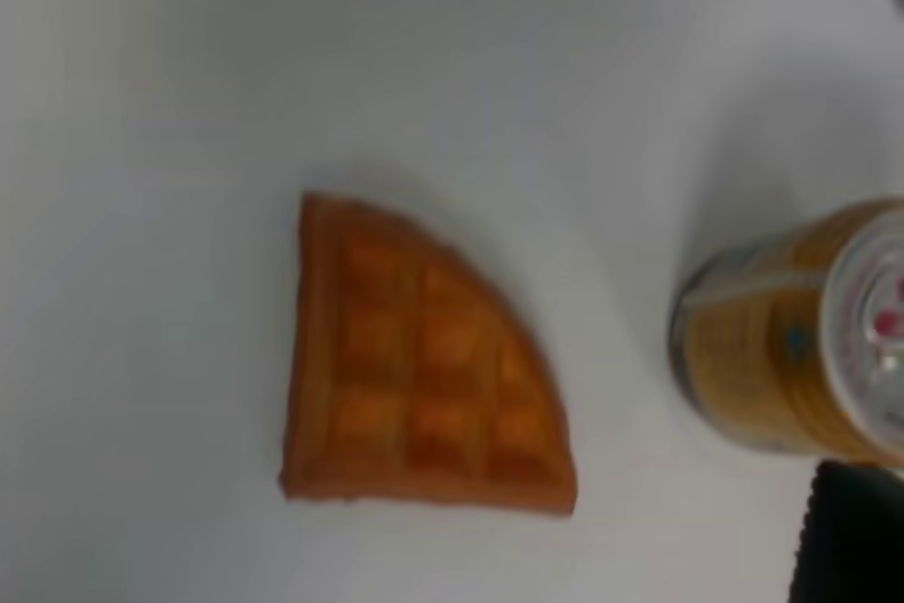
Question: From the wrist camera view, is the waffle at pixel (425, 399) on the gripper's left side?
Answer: No.

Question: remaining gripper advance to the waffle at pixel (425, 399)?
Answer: 14 cm.

